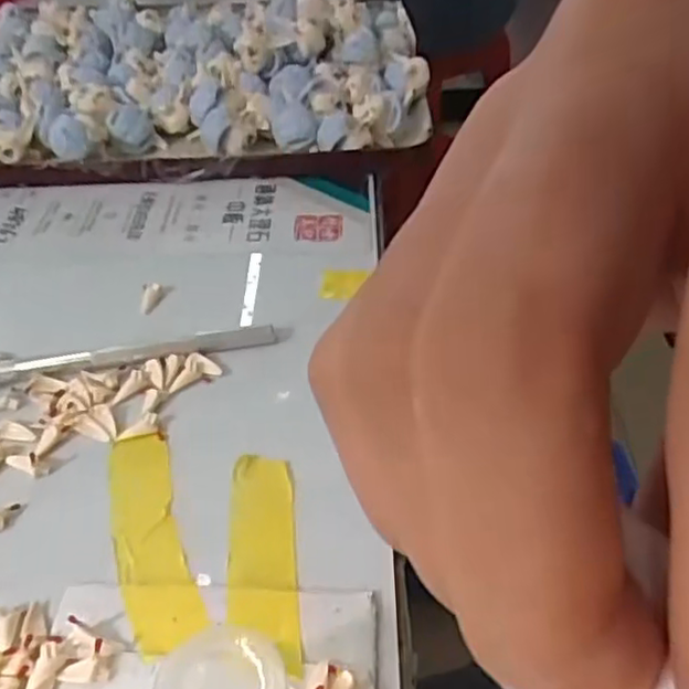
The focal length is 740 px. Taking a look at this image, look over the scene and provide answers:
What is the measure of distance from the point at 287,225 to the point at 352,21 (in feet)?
0.546

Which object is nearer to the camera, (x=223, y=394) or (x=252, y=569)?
(x=252, y=569)

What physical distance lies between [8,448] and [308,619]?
12.4cm

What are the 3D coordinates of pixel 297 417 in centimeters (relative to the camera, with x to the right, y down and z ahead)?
(-1.7, 2.7, 26.4)

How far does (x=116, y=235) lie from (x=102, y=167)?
0.049 m

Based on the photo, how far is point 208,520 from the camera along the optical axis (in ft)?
0.751

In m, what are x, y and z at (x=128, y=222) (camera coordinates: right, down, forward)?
(-0.105, -0.058, 0.363)

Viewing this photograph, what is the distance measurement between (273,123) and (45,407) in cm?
20.0

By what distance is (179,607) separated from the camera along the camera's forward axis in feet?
0.661

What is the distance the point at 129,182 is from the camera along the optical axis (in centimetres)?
38.5

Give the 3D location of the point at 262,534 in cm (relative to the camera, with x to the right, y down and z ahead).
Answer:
(-2.6, 5.9, 22.4)

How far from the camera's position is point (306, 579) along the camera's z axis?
0.692 ft

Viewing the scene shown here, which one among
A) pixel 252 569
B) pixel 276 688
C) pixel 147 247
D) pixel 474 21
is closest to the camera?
pixel 276 688

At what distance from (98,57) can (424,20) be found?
81.1 cm

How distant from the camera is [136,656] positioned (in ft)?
0.620

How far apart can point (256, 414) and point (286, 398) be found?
1.3 cm

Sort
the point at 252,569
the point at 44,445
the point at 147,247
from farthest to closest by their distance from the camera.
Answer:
the point at 147,247
the point at 44,445
the point at 252,569

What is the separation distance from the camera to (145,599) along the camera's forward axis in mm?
205

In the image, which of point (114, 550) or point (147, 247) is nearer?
point (114, 550)

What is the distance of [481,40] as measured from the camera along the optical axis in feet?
4.311

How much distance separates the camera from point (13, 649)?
0.190 metres

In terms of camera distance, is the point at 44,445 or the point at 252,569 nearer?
the point at 252,569

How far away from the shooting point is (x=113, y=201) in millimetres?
374
